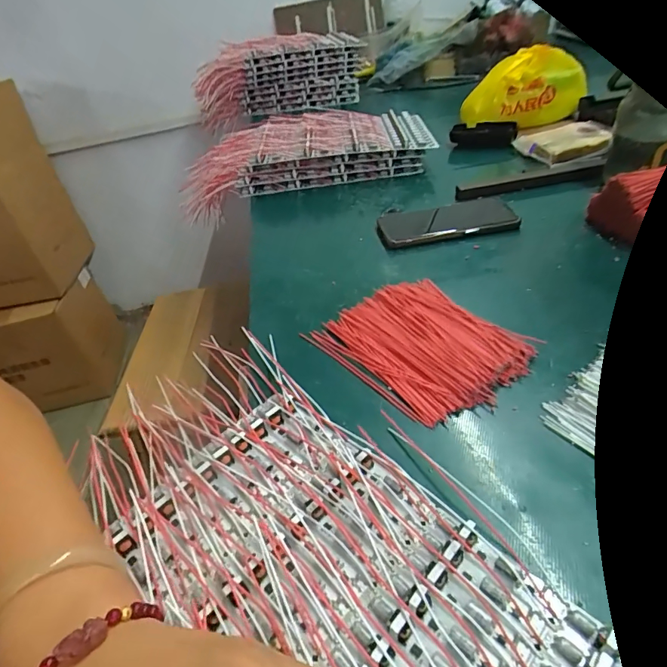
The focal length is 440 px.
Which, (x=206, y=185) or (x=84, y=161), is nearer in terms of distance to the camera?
(x=206, y=185)

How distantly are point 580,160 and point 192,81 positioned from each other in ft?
3.294

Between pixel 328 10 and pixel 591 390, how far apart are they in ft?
3.756

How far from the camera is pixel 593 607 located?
0.744ft

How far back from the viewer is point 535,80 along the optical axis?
700 mm

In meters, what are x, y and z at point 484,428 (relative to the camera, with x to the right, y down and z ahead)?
(0.108, 0.068, 0.319)

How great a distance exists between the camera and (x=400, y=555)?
252 mm

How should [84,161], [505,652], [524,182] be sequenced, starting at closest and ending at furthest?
[505,652] < [524,182] < [84,161]

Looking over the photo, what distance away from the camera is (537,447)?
0.985 ft

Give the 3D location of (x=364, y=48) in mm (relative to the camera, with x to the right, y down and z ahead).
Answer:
(71, -663, 1035)

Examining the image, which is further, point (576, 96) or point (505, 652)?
point (576, 96)

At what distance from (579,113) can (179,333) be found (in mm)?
821

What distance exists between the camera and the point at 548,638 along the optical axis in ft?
0.698

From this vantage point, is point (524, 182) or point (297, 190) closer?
point (524, 182)

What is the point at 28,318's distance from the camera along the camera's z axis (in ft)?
4.050

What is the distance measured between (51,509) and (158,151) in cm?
122.3

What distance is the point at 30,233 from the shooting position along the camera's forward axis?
46.38 inches

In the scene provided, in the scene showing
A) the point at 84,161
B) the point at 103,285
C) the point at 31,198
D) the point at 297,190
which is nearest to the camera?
the point at 297,190

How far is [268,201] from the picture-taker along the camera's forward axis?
726 millimetres

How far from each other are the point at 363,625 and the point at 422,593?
35 mm

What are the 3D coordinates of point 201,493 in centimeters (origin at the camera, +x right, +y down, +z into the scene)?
(-8.5, 10.2, 28.5)

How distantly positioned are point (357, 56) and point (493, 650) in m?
1.147

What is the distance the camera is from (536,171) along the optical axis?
23.69 inches
